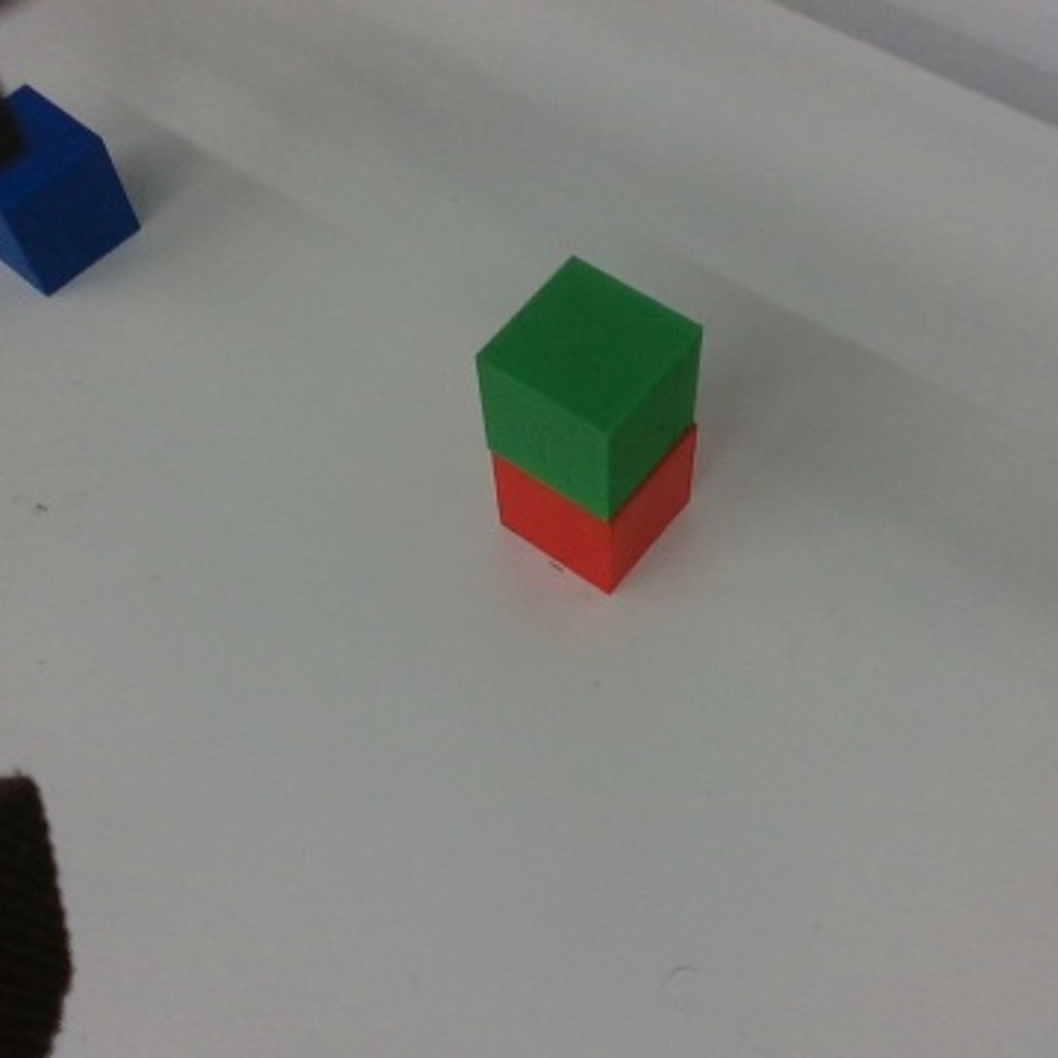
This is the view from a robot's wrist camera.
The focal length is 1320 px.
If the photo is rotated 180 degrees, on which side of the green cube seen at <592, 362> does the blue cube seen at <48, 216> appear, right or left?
right

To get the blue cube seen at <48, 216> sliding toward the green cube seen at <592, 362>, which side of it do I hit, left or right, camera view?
left

